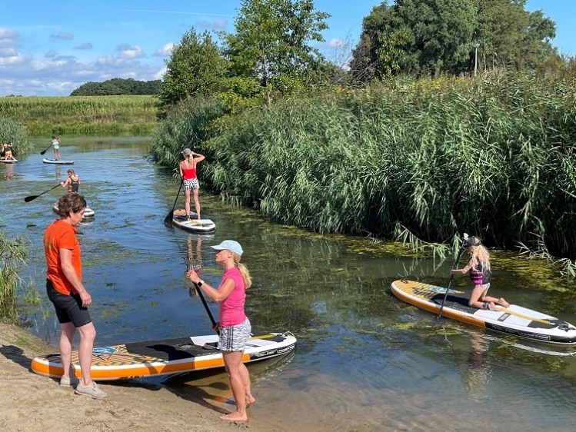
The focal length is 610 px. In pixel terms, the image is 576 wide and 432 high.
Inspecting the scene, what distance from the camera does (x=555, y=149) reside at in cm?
1075

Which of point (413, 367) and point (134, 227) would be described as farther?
point (134, 227)

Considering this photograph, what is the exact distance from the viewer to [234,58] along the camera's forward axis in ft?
70.8

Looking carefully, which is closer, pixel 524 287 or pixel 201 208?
pixel 524 287

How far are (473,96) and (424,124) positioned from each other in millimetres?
1129

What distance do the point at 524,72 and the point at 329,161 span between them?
4.60m

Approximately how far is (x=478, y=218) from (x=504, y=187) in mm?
800

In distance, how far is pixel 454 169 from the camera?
11834 millimetres

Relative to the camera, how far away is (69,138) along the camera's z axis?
179 feet

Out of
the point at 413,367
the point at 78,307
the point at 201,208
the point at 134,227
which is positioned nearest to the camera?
the point at 78,307

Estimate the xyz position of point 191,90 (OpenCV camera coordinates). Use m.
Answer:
(-6.21, -8.05, 38.88)

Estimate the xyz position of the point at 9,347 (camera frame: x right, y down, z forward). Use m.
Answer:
(-3.06, 1.44, 6.67)

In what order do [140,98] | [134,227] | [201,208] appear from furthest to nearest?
[140,98] → [201,208] → [134,227]

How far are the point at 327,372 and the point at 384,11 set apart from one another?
1860 inches

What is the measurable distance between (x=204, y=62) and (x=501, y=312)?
34.2 meters

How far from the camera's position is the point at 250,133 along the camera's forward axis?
61.3ft

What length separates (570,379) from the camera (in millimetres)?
6533

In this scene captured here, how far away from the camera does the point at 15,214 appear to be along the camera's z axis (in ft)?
55.0

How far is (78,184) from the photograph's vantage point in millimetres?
16816

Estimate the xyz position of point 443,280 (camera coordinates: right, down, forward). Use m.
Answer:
(2.66, 1.11, 10.40)

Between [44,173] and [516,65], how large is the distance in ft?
69.5

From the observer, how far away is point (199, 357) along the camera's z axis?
21.2 ft

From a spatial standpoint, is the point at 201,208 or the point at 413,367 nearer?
the point at 413,367
